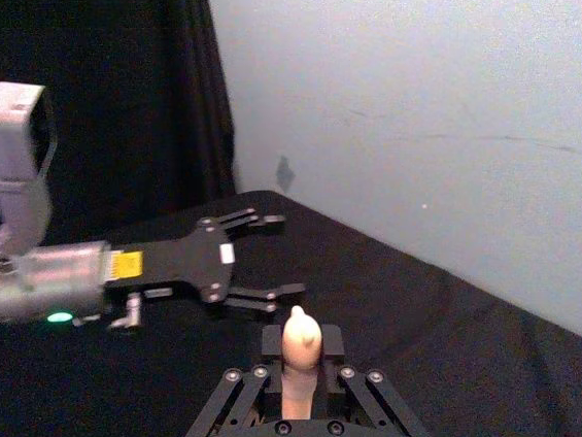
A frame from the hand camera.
Roughly how much farther back than the spot at [412, 328] is the spot at [103, 198]?
Answer: 0.477 metres
The spot at [216, 180] — depth?
Answer: 0.960 metres
Give me the range from the camera to the spot at [283, 168].
Answer: 0.784 metres
What's the length of the vector from the spot at [454, 0] to the spot at [311, 179]?
Answer: 0.372 metres
How far does the spot at [311, 179] lie from the point of view of this shot?
Answer: 0.715 metres
Is the spot at [458, 122] less than 0.6 metres away from where the picture was taken?
Answer: Yes
how far the spot at [412, 328] from the spot at [103, 198]
Answer: 0.741 metres
